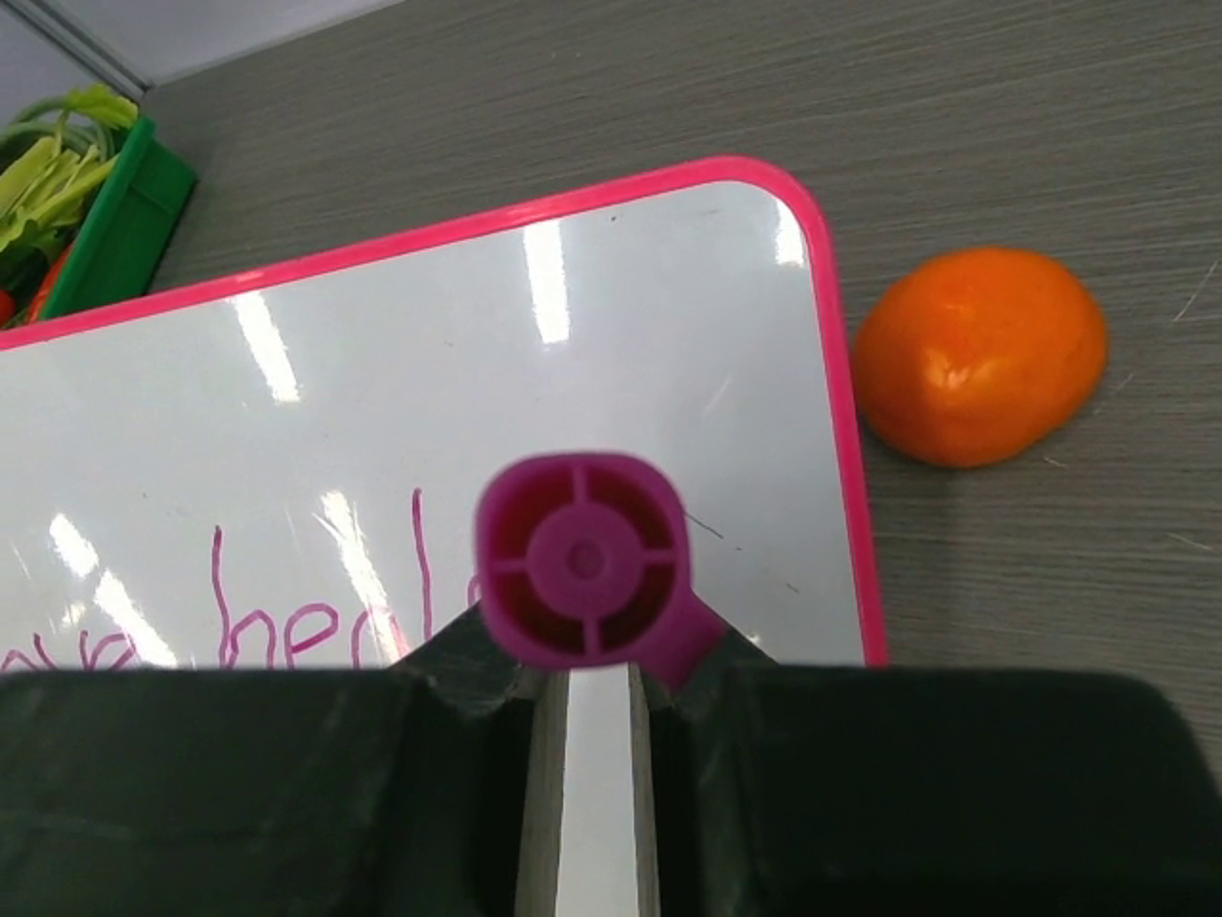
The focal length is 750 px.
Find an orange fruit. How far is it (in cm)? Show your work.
Pixel: (982, 352)
Endpoints: (919, 270), (1033, 441)
Span in the image = sqrt((1033 - 919)^2 + (441 - 270)^2) = 206 px
Real span ≈ 7.1 cm
Depth = focal length * real span / span in the image = 750 * 7.1 / 206 = 25.8 cm
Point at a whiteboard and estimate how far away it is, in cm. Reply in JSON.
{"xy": [249, 463], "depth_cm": 22.6}
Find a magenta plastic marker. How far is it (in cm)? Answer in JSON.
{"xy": [583, 564], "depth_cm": 6.5}
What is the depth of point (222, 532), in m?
0.235
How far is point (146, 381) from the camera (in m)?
0.225
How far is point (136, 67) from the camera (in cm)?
78.7
